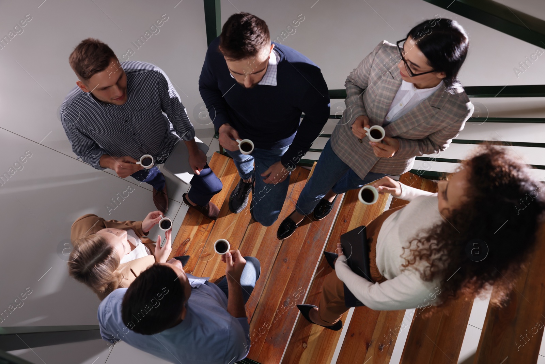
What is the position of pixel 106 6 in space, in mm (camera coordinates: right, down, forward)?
(-1476, -1556, 2578)

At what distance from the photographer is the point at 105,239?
5.53 ft

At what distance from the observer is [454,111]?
1374 millimetres

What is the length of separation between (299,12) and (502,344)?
362 cm

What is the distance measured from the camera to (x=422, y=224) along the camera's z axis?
122cm

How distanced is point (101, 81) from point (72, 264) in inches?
39.4

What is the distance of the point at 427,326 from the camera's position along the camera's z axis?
1970 mm

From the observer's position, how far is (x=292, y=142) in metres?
2.04

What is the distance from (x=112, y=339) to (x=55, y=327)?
15.4 inches

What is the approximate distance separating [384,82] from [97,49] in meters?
1.49

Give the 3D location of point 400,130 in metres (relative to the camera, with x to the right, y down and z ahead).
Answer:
(0.69, -0.27, 1.55)

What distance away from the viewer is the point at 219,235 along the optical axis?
268 cm

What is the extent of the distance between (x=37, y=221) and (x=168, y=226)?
1145mm

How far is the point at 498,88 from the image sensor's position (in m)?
1.45

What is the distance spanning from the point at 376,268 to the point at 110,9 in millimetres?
3006

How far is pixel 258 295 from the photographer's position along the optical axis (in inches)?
95.7

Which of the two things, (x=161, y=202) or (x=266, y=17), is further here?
(x=266, y=17)

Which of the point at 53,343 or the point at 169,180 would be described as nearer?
the point at 53,343

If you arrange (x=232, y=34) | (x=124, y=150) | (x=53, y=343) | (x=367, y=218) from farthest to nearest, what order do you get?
(x=367, y=218) → (x=124, y=150) → (x=53, y=343) → (x=232, y=34)

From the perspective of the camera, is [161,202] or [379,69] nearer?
[379,69]

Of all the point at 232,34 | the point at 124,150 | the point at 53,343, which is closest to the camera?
the point at 232,34

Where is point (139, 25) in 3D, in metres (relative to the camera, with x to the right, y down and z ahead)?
(-1.21, -1.42, 2.63)

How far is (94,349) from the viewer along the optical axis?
6.64 feet
